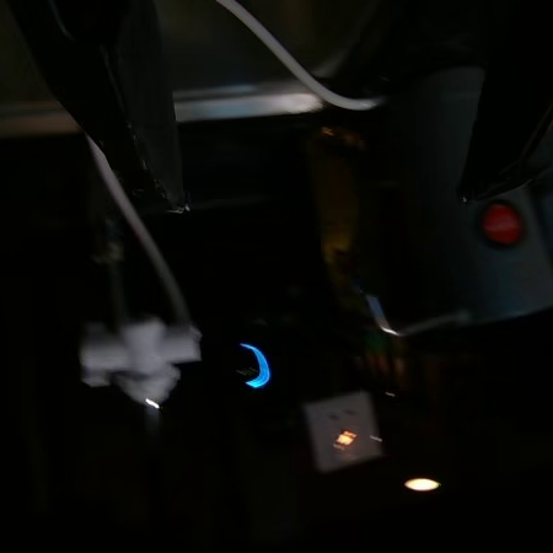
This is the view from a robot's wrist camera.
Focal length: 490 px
Query: 5 inches of clearance, enough for the wall socket? Return a boolean.
Result: true
Query: Range to the wall socket? [inches] Round it. Answer in a sentence.
Result: It's 24 inches away.
